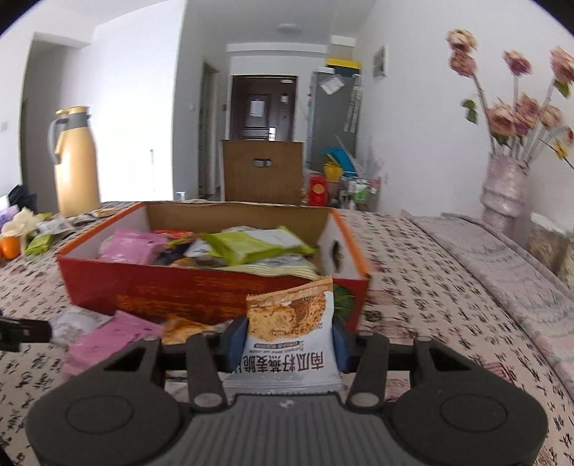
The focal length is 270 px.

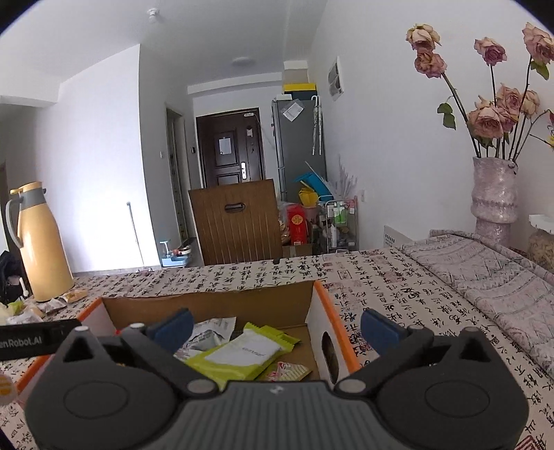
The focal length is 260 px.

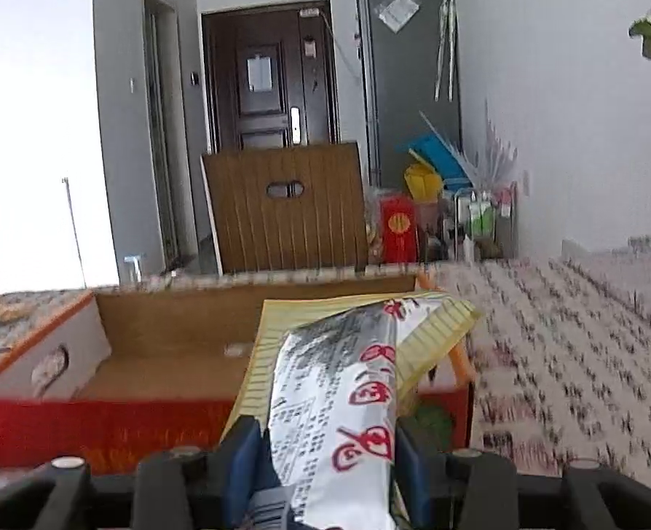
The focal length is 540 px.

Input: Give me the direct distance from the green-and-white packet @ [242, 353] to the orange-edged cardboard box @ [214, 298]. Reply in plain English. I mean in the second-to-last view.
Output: The orange-edged cardboard box @ [214, 298] lies at a distance from the green-and-white packet @ [242, 353] of about 0.4ft.
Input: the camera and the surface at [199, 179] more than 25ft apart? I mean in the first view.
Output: no
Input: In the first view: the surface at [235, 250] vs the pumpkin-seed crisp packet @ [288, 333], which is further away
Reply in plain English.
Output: Of the surface at [235, 250] and the pumpkin-seed crisp packet @ [288, 333], the one with the larger depth is the surface at [235, 250].
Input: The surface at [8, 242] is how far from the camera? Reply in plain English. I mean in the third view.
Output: From where the picture was taken, the surface at [8, 242] is about 9.4ft away.
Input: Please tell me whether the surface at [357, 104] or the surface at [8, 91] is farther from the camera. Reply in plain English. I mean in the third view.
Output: In terms of distance to the camera, between the surface at [357, 104] and the surface at [8, 91] the larger belongs to the surface at [357, 104].
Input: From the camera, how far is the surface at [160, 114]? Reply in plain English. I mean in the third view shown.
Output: From where the picture was taken, the surface at [160, 114] is about 12.6ft away.
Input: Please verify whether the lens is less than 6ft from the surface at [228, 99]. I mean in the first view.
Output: no
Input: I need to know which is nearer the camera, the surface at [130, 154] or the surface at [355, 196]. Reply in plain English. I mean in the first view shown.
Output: Of the surface at [130, 154] and the surface at [355, 196], the lower depth value goes to the surface at [355, 196].
